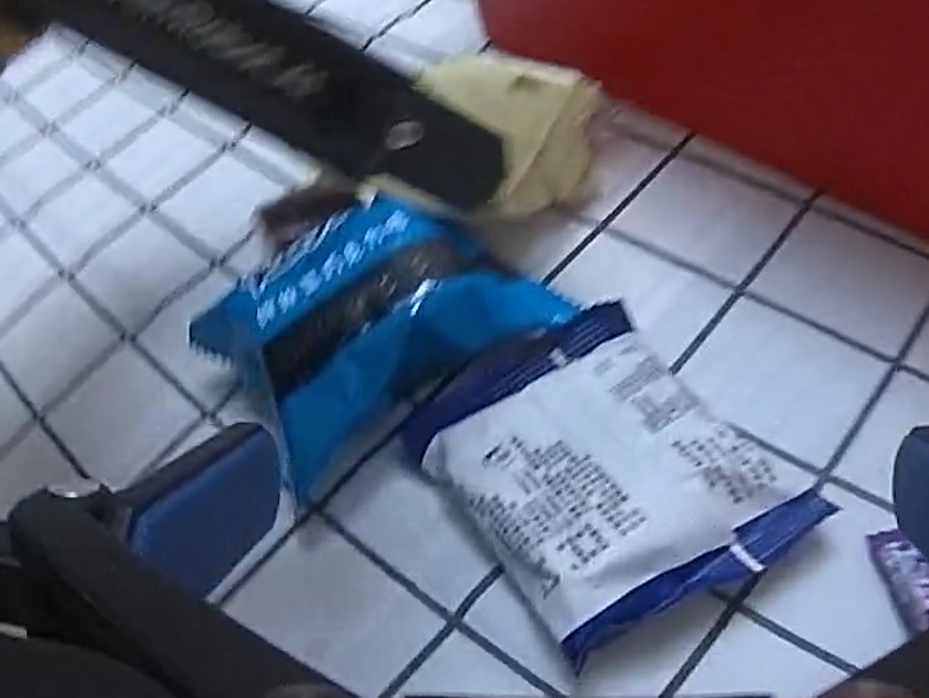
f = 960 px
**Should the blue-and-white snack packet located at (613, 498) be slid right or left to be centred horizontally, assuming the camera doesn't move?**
left

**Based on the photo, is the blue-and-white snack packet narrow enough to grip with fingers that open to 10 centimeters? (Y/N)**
Y

